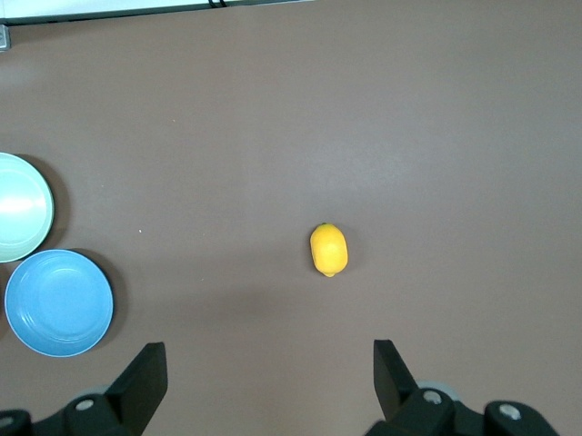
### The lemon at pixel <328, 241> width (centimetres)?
approx. 5.8 centimetres

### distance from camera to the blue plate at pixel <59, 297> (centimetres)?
approx. 64.8 centimetres

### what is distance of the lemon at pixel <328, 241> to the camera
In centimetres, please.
approx. 58.8 centimetres

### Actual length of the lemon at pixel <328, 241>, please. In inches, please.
approx. 3.5 inches

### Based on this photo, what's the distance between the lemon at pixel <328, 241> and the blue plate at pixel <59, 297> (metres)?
approx. 0.509 metres

